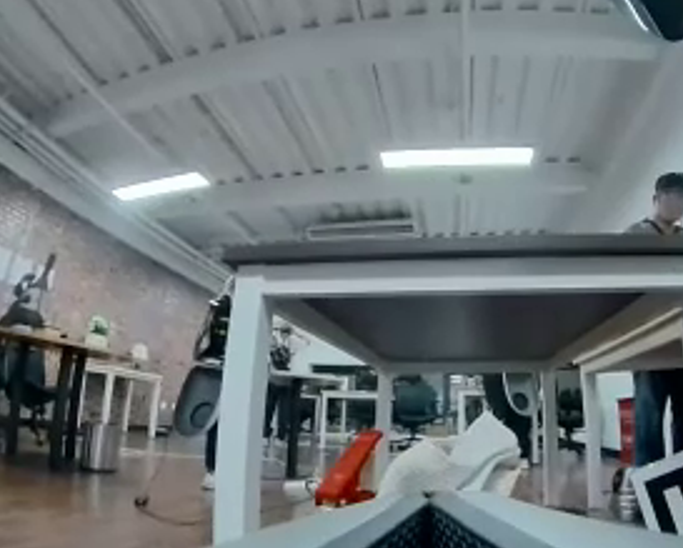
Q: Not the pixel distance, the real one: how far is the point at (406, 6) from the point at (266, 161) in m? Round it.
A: The distance from the point at (406, 6) to the point at (266, 161) is 2.1 meters.
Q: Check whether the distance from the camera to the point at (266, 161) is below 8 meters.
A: Yes
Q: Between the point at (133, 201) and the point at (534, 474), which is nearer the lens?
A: Out of the point at (534, 474) and the point at (133, 201), closest to the camera is the point at (534, 474).
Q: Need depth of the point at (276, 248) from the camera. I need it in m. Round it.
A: The point at (276, 248) is at a depth of 0.6 meters.
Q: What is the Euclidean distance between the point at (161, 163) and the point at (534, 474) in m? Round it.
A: As the crow flies, the point at (161, 163) to the point at (534, 474) is 4.5 meters.
